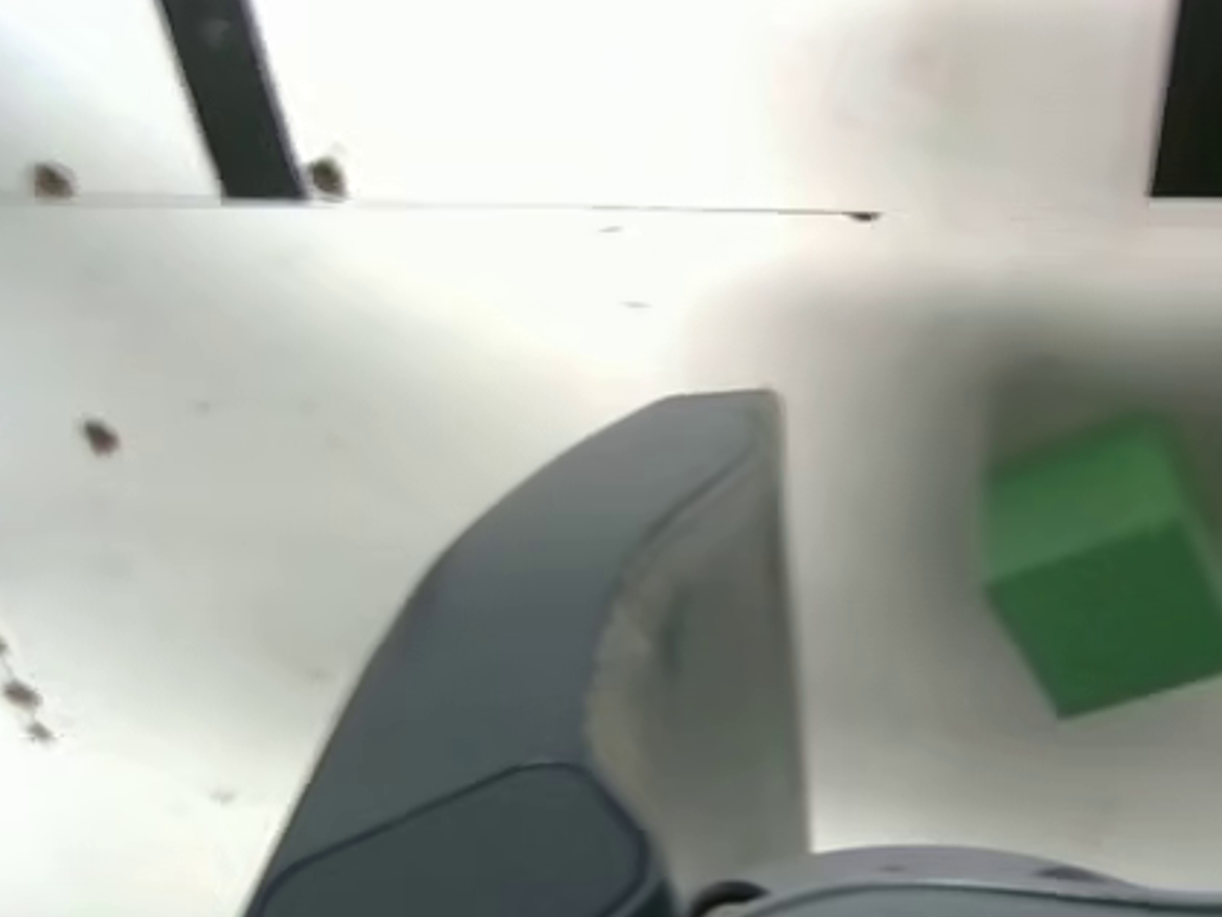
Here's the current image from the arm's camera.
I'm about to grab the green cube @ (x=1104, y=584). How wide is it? around 0.042 m
